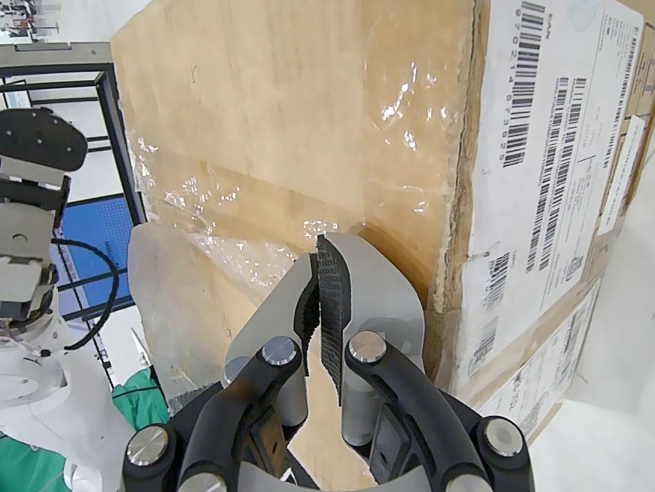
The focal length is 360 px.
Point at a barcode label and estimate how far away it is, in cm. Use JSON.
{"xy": [530, 15], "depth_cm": 6.8}
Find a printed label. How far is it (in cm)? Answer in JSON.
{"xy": [563, 46], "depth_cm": 8.0}
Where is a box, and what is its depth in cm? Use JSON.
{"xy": [423, 59], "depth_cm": 7.1}
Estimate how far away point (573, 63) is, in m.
0.09
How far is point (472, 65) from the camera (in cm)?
6.5
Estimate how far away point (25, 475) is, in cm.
73.4
